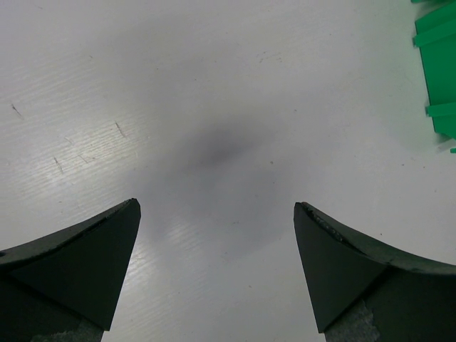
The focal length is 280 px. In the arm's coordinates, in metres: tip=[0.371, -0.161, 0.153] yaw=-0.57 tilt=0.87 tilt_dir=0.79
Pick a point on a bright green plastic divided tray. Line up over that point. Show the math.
Bright green plastic divided tray: pixel (434, 38)
Where the gripper would land: (187, 184)
Offset right in the image: about 0.282 m
Offset up in the image: about 0.171 m
Image right, in the arm's axes = (cos(yaw), sin(yaw)) = (cos(-0.57), sin(-0.57)) = (0.842, -0.540)
Image up, in the arm's axes = (-sin(yaw), cos(yaw)) = (0.540, 0.842)
Move = offset right * image right + offset up * image up = 0.282 * (0.842, -0.540) + 0.171 * (0.540, 0.842) = (0.330, -0.008) m
Target = tip + move = (0.371, -0.161) + (0.330, -0.008) = (0.701, -0.169) m
Distance to move = sqrt(0.330^2 + (-0.008)^2) = 0.330 m
Lined up already (within 0.02 m)? 0.330 >= 0.02, so no
